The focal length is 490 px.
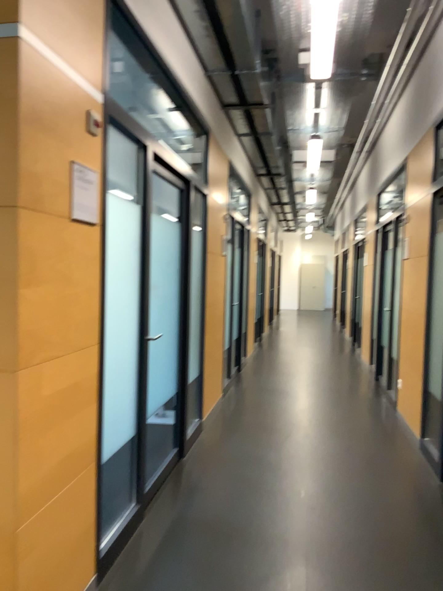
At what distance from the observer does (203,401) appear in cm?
448

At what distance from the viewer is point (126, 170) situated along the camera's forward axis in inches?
96.1

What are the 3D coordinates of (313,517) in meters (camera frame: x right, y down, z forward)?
(0.52, 1.28, 2.81)

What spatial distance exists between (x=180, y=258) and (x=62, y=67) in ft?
6.29

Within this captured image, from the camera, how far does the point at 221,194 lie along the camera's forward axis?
4.93 metres

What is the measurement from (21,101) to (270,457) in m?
3.04

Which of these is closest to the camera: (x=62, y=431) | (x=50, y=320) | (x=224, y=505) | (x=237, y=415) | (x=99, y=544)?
(x=50, y=320)

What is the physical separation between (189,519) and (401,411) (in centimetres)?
260

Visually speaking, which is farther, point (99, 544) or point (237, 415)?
point (237, 415)

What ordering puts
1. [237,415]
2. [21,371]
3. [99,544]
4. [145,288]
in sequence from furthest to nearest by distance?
1. [237,415]
2. [145,288]
3. [99,544]
4. [21,371]

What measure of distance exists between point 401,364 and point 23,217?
12.6 ft

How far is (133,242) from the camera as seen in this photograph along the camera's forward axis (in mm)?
2482

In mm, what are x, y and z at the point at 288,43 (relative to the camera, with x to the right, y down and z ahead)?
(519, -1966, 3854)

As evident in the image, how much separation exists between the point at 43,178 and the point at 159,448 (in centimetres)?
278

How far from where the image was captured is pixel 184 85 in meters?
3.54

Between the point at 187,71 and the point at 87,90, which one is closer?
the point at 87,90

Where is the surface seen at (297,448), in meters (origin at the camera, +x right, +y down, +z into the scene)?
(0.60, 1.23, 3.90)

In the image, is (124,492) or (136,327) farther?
(124,492)

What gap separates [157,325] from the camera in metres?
3.19

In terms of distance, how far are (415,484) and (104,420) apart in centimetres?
220

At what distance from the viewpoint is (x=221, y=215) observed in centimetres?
492

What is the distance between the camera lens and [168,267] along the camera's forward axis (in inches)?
132

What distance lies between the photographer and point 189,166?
4.03 meters
